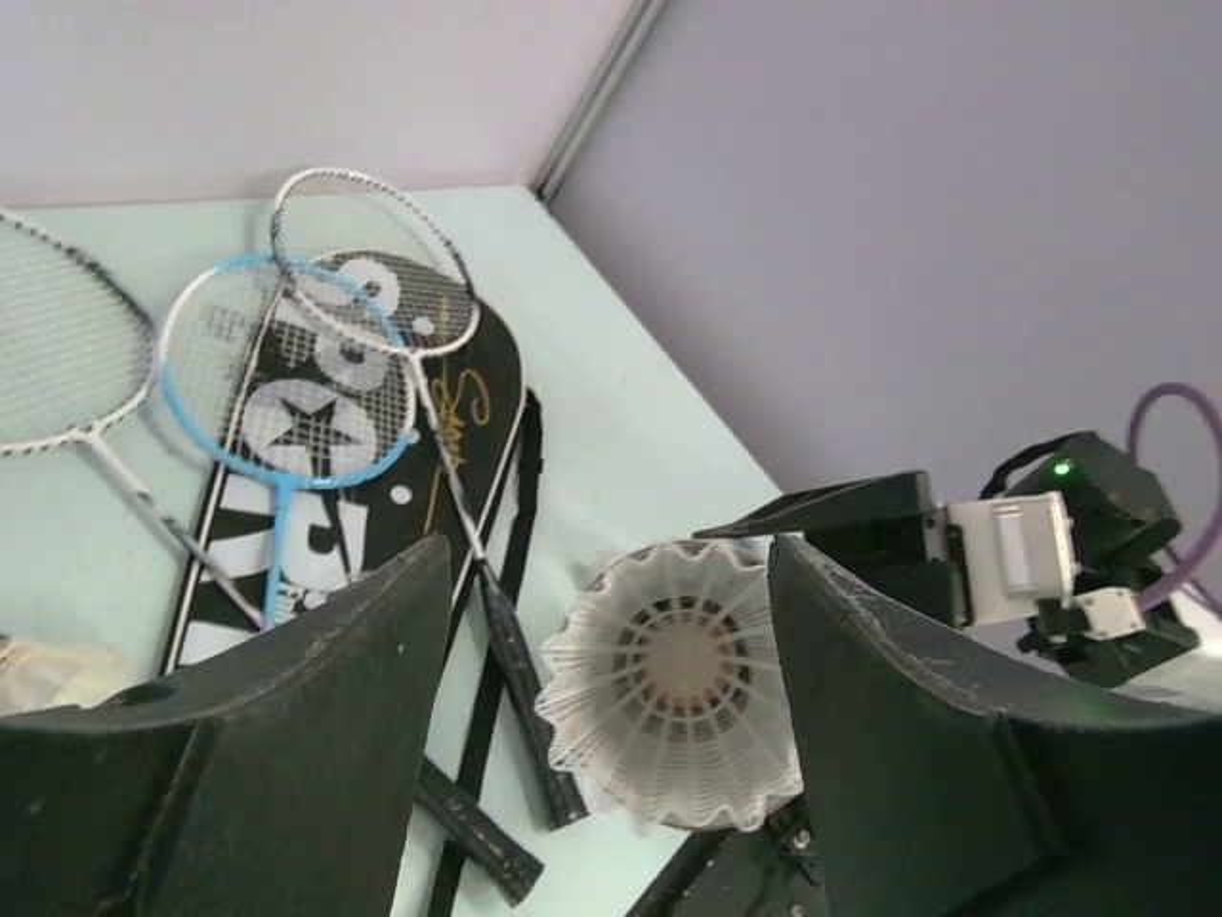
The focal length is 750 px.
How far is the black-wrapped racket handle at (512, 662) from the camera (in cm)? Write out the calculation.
Physical span ≈ 19.5 cm
Edge pixels: (479, 570), (570, 821)
Span in pixels = √((570 − 479)² + (821 − 570)²) = 267 px
Distance from the camera = focal length × physical span ÷ span in pixels = 750 × 19.5 ÷ 267 = 54.8 cm
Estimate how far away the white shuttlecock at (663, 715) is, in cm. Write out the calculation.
Physical span ≈ 6.5 cm
Edge pixels: (636, 553), (683, 828)
Span in pixels = √((683 − 636)² + (828 − 553)²) = 279 px
Distance from the camera = focal length × physical span ÷ span in pixels = 750 × 6.5 ÷ 279 = 17.5 cm
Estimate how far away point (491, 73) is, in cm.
80.6
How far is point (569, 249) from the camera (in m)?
0.964
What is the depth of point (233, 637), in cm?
47.2
